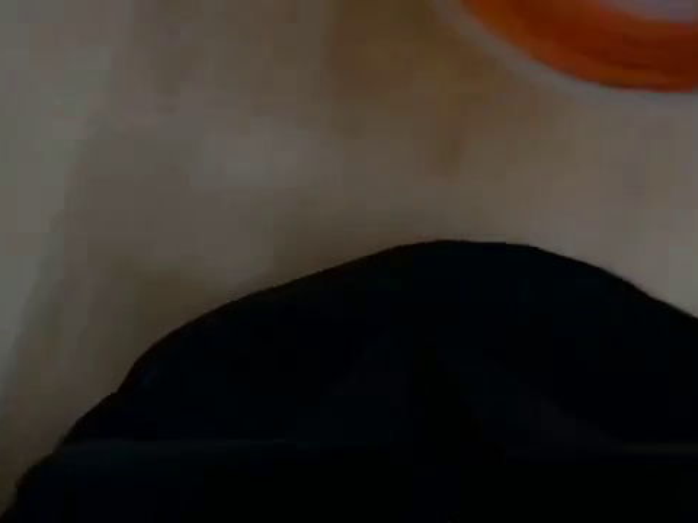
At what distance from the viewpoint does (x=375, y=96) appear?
122mm

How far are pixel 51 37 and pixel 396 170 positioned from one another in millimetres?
88

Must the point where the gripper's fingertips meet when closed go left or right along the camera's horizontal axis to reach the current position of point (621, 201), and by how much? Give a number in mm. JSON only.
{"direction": "right", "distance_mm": 63}

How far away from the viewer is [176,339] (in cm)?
12.2

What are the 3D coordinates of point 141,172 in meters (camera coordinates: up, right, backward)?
(0.022, -0.051, -0.119)

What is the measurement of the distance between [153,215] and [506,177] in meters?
0.093

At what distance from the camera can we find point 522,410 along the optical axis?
0.212ft

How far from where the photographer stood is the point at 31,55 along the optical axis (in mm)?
114

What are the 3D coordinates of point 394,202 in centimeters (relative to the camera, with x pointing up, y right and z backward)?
(1.6, 1.2, -12.5)

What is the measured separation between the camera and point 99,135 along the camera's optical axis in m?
0.117

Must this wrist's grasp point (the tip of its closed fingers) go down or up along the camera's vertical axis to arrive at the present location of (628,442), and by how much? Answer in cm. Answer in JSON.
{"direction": "down", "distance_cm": 2.8}

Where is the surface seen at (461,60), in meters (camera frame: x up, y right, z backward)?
(0.053, 0.030, -0.123)

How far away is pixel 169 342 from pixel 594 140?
0.127 metres

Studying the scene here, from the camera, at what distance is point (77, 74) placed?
11.5 cm

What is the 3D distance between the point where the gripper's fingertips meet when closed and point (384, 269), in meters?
0.024

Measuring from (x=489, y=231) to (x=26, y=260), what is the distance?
0.118m

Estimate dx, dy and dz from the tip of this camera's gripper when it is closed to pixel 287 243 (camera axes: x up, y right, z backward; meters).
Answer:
(0.024, -0.031, -0.015)

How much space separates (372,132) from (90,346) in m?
0.090

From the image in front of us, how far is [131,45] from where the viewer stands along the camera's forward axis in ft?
0.380

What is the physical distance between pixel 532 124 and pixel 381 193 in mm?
46

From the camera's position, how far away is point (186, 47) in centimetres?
11.7

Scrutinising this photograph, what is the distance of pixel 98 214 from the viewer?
0.119 metres
